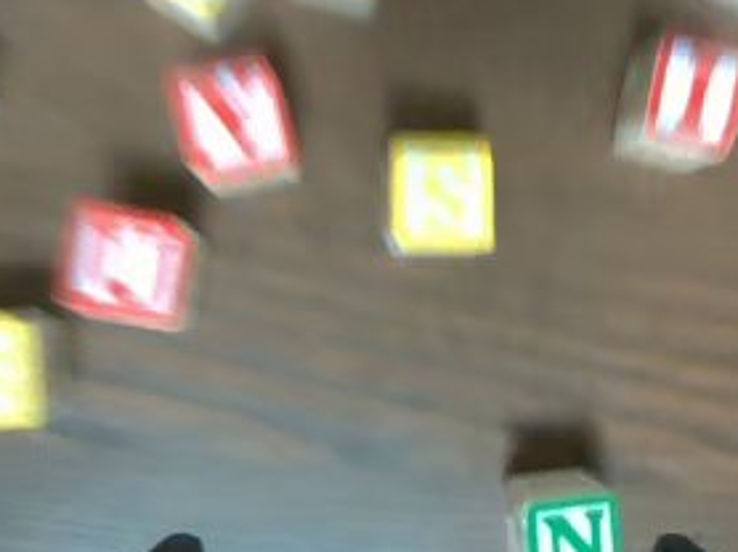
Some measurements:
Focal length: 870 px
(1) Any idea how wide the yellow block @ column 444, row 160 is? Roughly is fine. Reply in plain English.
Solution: 3 cm or so.
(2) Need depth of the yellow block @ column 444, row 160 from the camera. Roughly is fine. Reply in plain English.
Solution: Maybe 26 cm.
